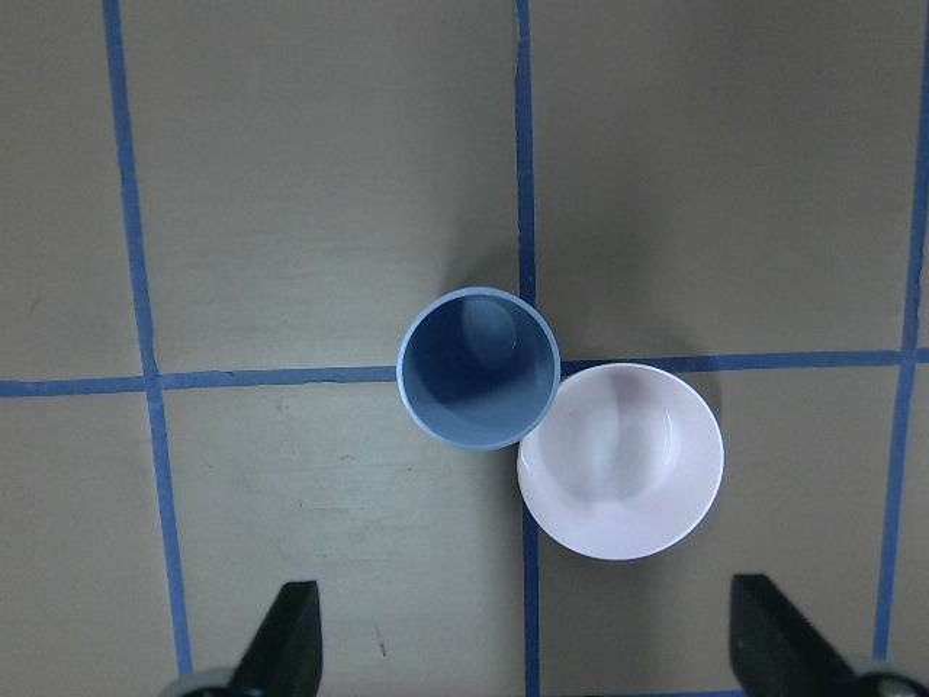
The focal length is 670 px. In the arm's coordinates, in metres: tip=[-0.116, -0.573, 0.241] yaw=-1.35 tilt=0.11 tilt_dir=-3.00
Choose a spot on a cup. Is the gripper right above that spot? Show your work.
Cup: at (479, 363)
Spot straight below the gripper: (492, 363)
Offset right in the image ≈ -0.008 m
Offset up in the image ≈ 0.000 m
Image right, in the arm's axes = (cos(yaw), sin(yaw)) = (cos(-1.35), sin(-1.35)) = (0.219, -0.976)
Image up, in the arm's axes = (-sin(yaw), cos(yaw)) = (0.976, 0.219)
Move = offset right * image right + offset up * image up = -0.008 * (0.219, -0.976) + 0.000 * (0.976, 0.219) = (-0.002, 0.008) m
Target = tip + move = (-0.116, -0.573) + (-0.002, 0.008) = (-0.118, -0.565) m
Distance to move = sqrt((-0.002)^2 + 0.008^2) = 0.008 m
Lined up (within 0.02 m)? 0.008 < 0.02, so yes
